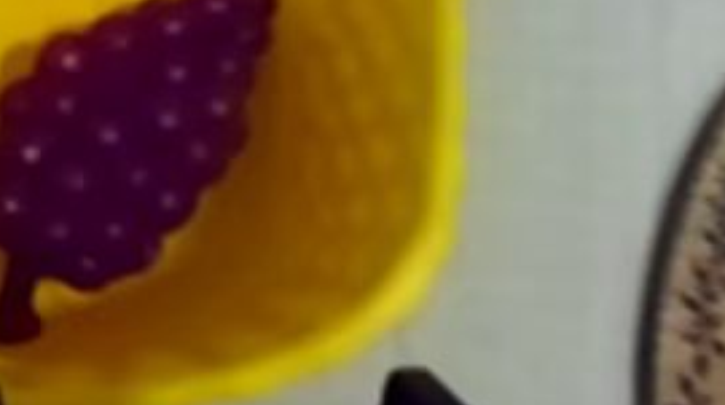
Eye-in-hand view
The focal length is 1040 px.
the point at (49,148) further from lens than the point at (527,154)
Nope

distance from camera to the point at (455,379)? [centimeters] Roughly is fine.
36 cm

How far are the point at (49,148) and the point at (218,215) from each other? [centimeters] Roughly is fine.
6 cm

